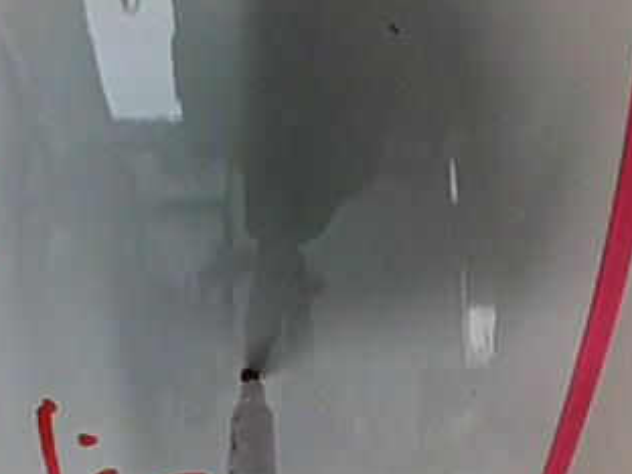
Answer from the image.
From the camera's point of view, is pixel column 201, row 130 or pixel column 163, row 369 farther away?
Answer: The farther one is pixel column 163, row 369.
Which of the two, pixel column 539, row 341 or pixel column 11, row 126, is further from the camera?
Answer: Looks like pixel column 539, row 341.
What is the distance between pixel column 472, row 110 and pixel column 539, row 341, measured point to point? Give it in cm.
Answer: It's about 5.4 centimeters.
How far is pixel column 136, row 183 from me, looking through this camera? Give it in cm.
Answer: That's 11.9 centimeters.
